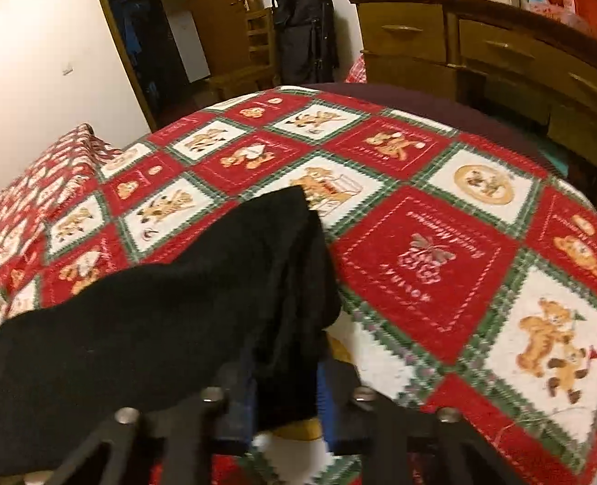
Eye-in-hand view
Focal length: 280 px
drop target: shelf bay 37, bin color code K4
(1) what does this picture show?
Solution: A gripper is over a bed with a teddy-bear patterned cover and a dark piece of cloth lying on it.
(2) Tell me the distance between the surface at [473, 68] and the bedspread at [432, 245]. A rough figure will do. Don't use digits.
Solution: Seven hundred fifty-eight millimetres.
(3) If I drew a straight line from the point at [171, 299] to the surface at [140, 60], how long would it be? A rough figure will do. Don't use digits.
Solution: Three thousand nine hundred twelve millimetres.
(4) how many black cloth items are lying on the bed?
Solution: There is one black cloth item on the bed.
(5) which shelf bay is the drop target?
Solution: The drop target is shelf bay 37.
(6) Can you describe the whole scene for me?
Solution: A bed is covered with a red, white and green patchwork-style spread printed with teddy bears, and a dark piece of fabric lies on it in front of the gripper. Wooden furniture with drawers stands behind the bed on the right. A pale wall, a doorway and a wooden chair are in the background on the left.
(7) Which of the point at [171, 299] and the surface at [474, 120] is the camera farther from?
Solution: The surface at [474, 120].
